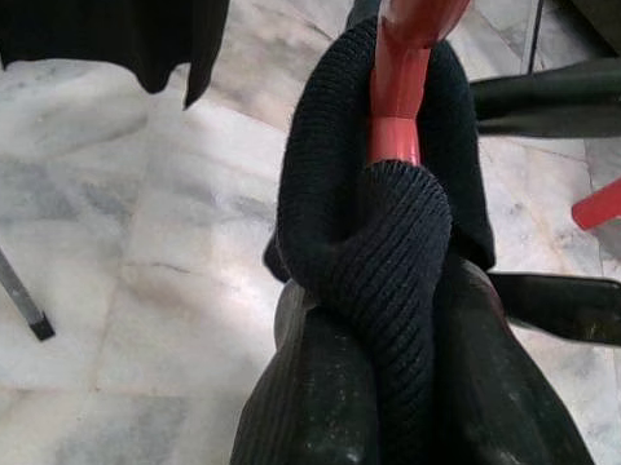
Compared with the point at column 432, row 221, is the point at column 80, row 366 closer to the camera? No.
How far into the scene is the point at column 82, row 137, counting from the camera in centimeters? Number only. 93.3
how far the point at column 566, row 249 from the point at column 432, row 221
I need it in centimeters. Number only. 112.5
How far away from the viewer does the point at column 357, row 247 sit in centimeters? Number only. 6.6
Which lies at the greater depth: the point at column 541, row 220 or the point at column 61, row 355? point at column 541, row 220
